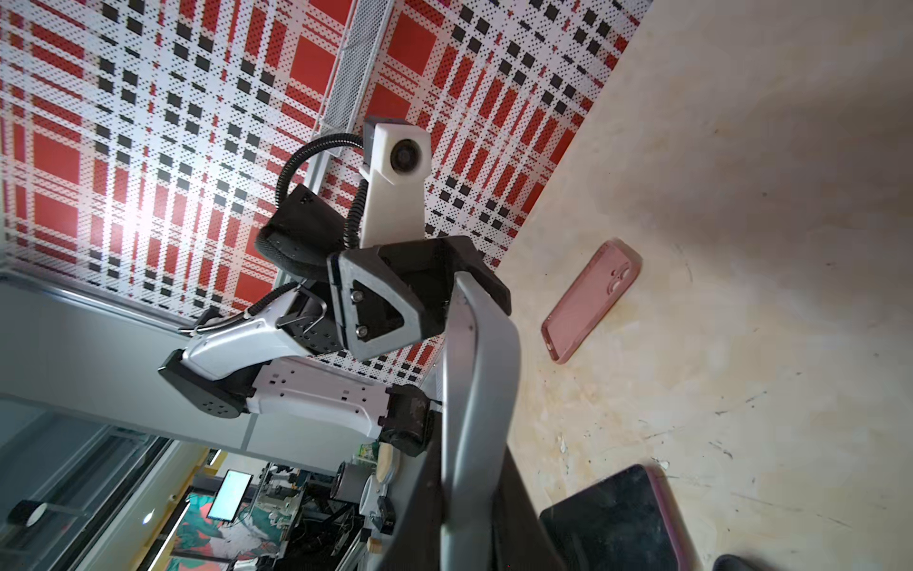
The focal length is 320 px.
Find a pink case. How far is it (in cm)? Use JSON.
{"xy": [610, 272], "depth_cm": 38.3}
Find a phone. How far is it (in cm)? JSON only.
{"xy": [610, 528], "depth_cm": 26.4}
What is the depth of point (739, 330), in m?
0.24
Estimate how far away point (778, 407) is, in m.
0.20
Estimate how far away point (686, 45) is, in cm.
41.8
